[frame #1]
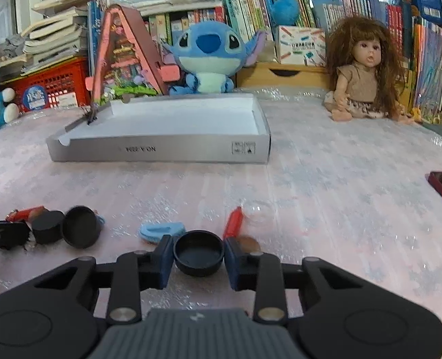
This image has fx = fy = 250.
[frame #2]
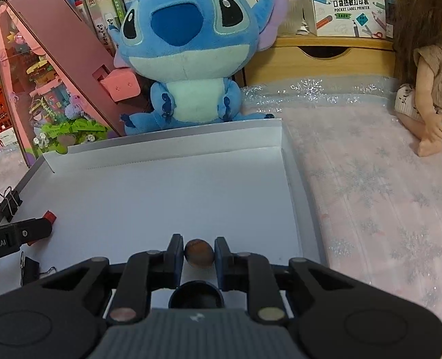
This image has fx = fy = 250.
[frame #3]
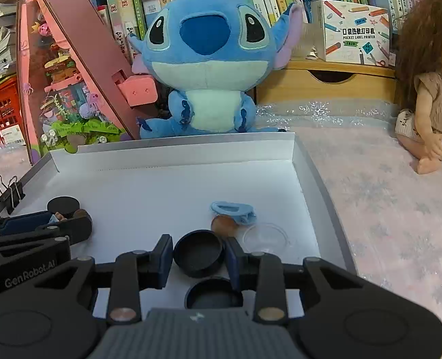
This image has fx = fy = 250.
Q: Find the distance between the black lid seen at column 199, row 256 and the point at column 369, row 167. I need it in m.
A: 0.212 m
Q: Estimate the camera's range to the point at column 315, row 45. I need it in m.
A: 0.325 m
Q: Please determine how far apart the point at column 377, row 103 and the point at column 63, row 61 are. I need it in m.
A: 0.438 m
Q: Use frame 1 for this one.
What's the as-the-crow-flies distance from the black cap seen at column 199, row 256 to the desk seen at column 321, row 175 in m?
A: 0.186 m
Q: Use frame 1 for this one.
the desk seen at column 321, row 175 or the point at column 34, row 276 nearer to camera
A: The point at column 34, row 276
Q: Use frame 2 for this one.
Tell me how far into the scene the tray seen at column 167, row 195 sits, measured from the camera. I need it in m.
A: 0.223 m
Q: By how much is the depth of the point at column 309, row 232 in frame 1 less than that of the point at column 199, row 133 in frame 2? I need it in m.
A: 0.050 m
